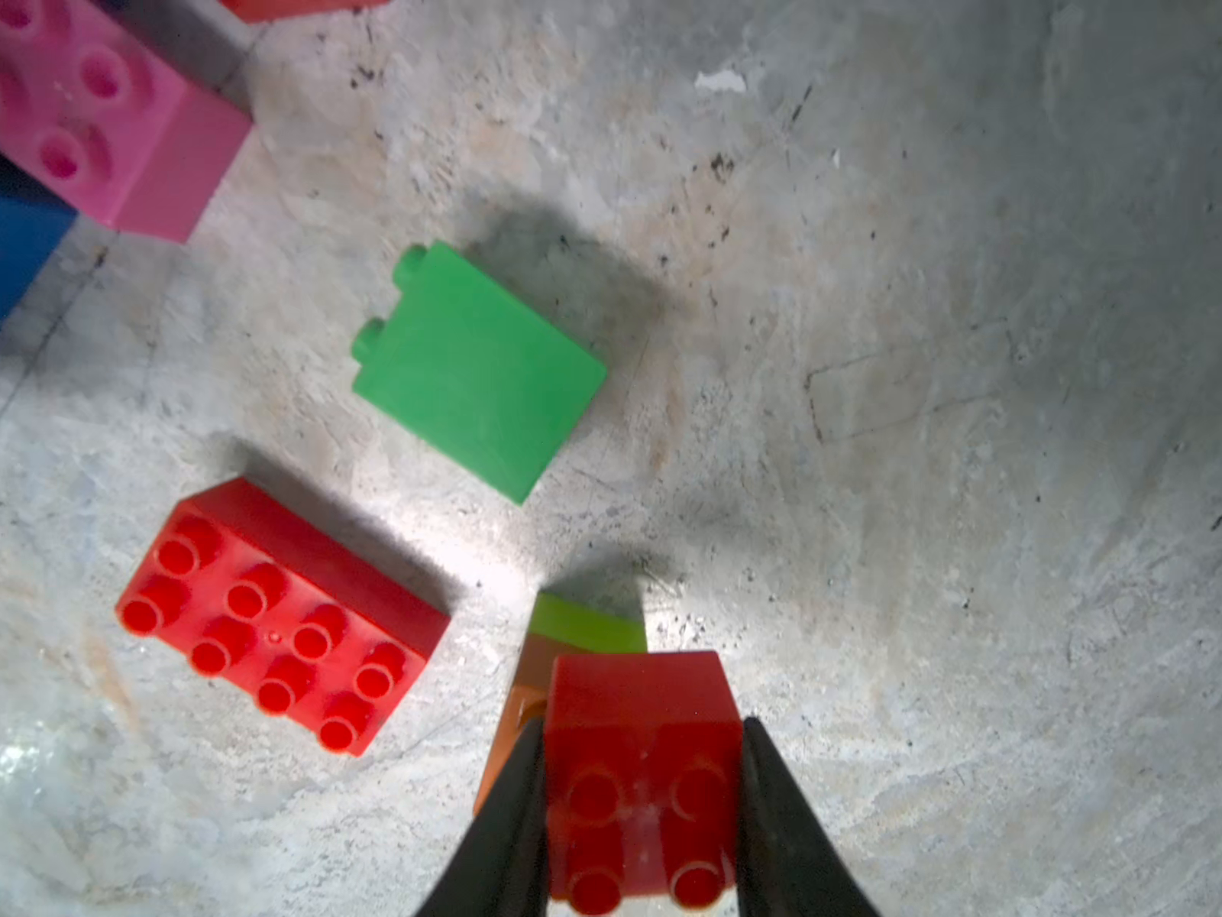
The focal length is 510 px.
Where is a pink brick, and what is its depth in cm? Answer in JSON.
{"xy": [62, 90], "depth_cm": 9.4}
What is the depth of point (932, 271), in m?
0.130
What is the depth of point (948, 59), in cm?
12.1
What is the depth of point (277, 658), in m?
0.121
